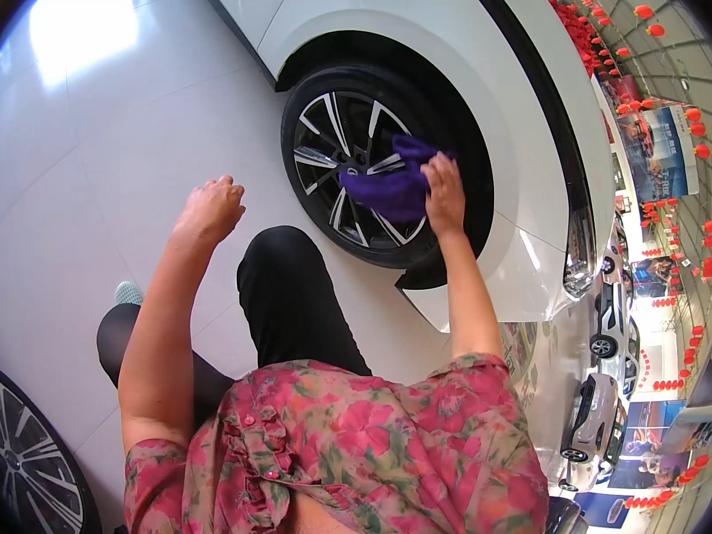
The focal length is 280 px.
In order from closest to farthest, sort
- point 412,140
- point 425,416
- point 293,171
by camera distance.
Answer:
point 425,416 < point 412,140 < point 293,171

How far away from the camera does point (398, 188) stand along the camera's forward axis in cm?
56.3

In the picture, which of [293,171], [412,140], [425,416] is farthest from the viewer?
[293,171]

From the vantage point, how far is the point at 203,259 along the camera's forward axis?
10.36 inches

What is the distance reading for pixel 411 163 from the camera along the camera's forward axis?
0.518 meters

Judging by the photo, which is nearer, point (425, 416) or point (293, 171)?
point (425, 416)

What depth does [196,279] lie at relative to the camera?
25.9 cm

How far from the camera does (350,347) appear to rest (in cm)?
50.6

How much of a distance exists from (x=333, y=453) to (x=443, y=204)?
0.434m

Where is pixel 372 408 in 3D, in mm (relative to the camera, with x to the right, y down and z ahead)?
(16, 138, 244)

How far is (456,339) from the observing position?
438 millimetres

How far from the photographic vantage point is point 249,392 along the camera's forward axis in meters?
0.290

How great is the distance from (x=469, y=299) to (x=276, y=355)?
13.52 inches

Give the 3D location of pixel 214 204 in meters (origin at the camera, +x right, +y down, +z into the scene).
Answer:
(-0.167, -0.074, 0.288)

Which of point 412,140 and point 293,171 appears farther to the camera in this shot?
point 293,171

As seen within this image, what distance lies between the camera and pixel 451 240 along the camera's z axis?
0.492 m

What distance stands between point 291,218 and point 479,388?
36.63 inches

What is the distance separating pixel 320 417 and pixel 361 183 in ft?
1.654

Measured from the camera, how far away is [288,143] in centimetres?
77.6

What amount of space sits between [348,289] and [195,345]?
61.7 cm

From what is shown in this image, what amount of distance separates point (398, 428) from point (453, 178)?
1.417ft

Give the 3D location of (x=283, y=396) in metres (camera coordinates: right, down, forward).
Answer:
(-0.084, 0.148, 0.282)
